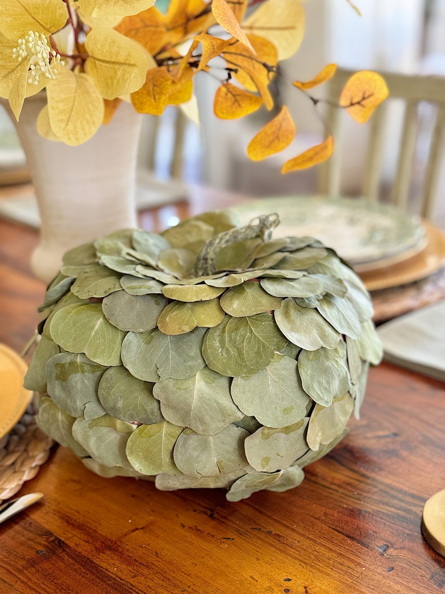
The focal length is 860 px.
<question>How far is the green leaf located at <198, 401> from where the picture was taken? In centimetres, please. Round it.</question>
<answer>~57cm.</answer>
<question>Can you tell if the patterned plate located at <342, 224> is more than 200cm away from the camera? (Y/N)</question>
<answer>N.</answer>
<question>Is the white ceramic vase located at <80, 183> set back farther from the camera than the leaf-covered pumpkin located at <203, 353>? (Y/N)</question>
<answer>Y.</answer>
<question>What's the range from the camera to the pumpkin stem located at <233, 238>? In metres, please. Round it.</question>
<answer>~0.65m.</answer>
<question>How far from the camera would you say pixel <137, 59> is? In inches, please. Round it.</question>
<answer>~23in.</answer>
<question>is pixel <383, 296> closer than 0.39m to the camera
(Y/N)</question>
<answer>N.</answer>
